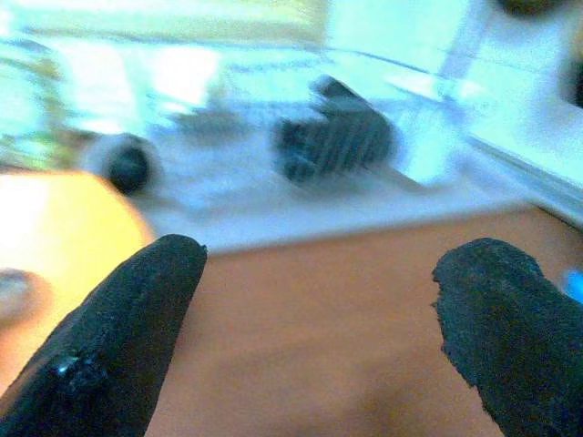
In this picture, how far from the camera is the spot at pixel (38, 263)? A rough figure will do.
25 centimetres from the camera.
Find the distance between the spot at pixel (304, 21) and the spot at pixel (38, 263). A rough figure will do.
Close to 49 centimetres.
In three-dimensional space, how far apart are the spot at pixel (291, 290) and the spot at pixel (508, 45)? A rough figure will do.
Roughly 45 centimetres.
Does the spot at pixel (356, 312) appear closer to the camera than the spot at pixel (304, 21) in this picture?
yes
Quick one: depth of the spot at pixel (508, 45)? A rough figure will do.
About 48 centimetres.
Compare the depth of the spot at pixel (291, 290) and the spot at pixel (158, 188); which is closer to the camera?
It looks like the spot at pixel (291, 290) is nearer.
